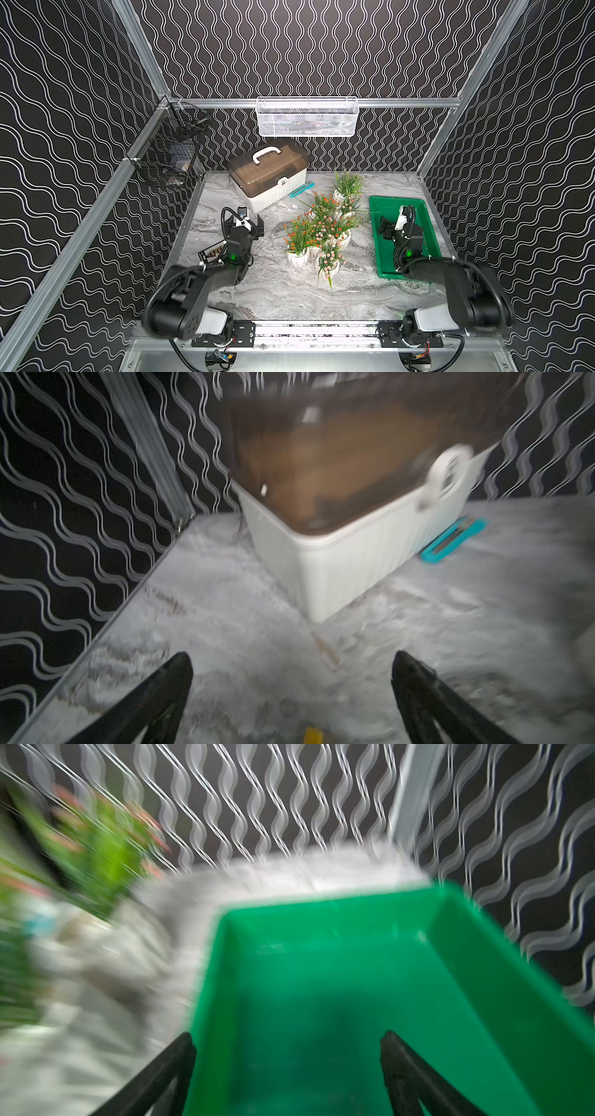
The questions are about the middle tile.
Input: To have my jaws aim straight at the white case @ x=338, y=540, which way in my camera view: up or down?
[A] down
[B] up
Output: [B]
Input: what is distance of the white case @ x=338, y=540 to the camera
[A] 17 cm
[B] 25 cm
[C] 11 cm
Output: [A]
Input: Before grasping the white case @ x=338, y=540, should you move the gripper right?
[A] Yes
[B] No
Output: [A]
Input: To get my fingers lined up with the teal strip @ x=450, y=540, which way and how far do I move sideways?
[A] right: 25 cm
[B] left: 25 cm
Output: [A]
